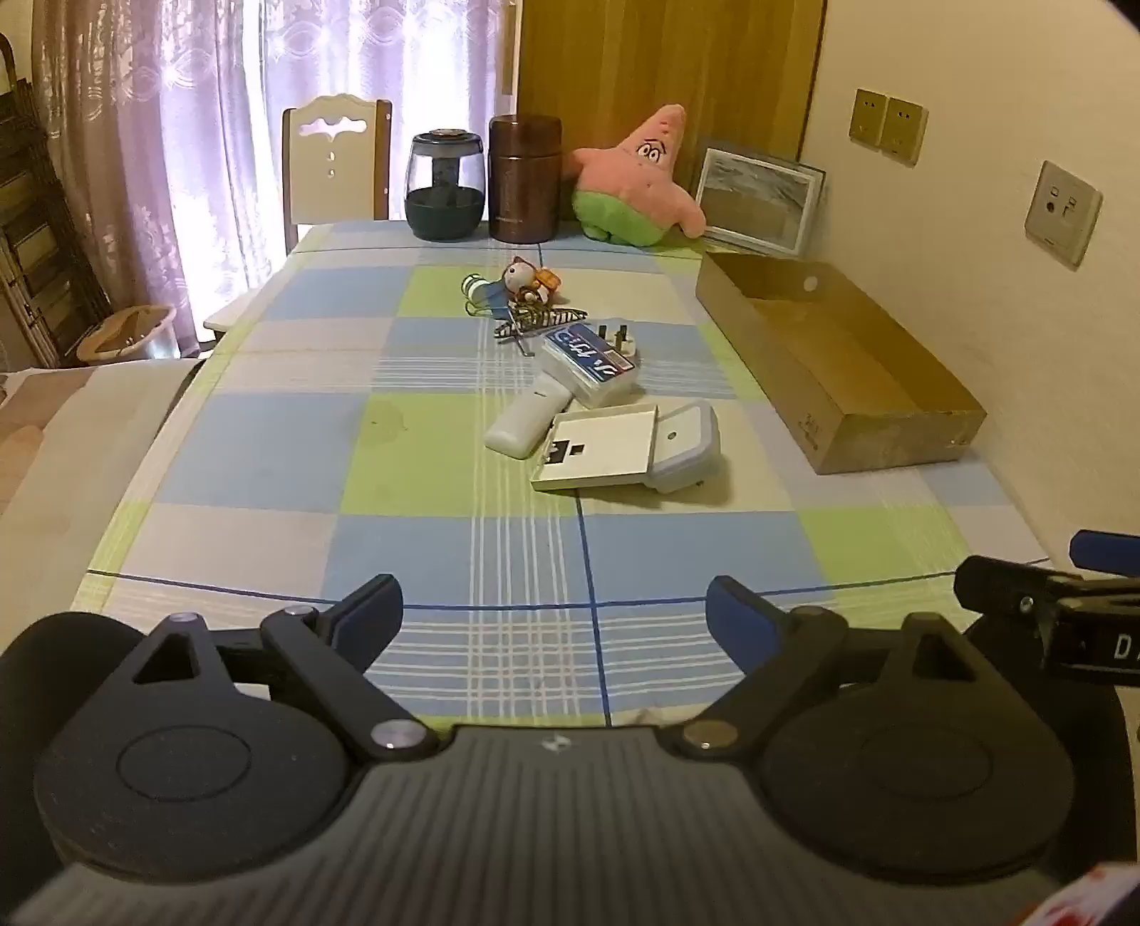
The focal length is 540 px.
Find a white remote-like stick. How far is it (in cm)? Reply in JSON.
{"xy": [516, 432], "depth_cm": 42.5}
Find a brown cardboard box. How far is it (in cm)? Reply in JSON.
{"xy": [856, 390], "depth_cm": 52.7}
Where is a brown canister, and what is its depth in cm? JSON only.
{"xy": [524, 146], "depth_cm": 67.2}
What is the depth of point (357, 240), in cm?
75.0
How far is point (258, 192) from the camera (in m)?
1.40
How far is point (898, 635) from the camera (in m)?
0.08
